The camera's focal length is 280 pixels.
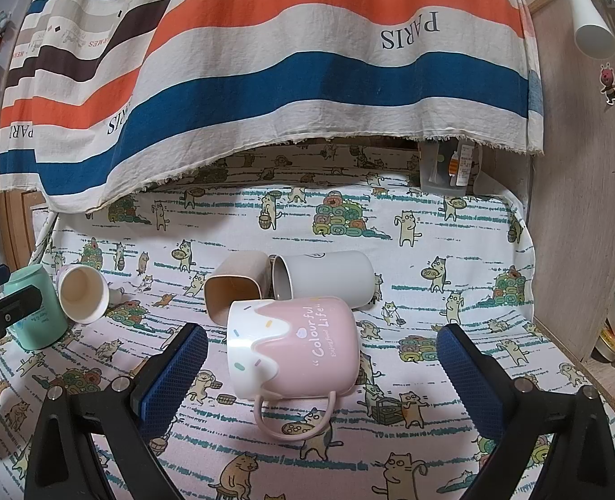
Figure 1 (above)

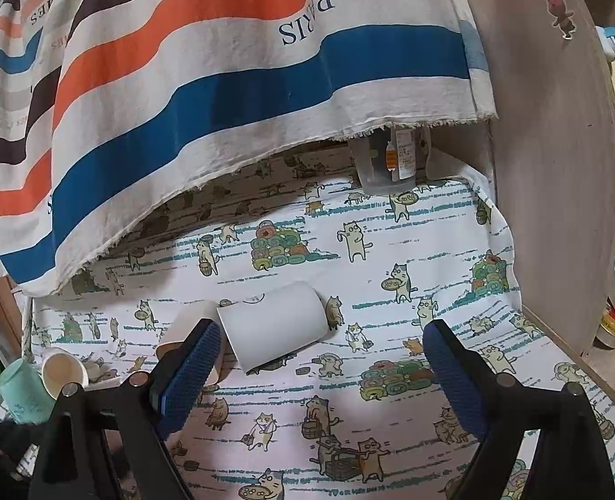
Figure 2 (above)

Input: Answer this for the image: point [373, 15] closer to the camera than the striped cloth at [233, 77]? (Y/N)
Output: Y
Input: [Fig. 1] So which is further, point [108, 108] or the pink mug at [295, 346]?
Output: point [108, 108]
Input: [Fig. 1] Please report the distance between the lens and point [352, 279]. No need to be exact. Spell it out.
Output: thirty-two centimetres
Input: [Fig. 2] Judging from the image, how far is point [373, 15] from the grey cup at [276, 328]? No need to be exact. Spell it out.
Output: thirty-five centimetres
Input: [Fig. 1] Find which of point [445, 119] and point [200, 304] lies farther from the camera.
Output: point [200, 304]
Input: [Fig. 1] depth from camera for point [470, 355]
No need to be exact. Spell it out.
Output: eight centimetres
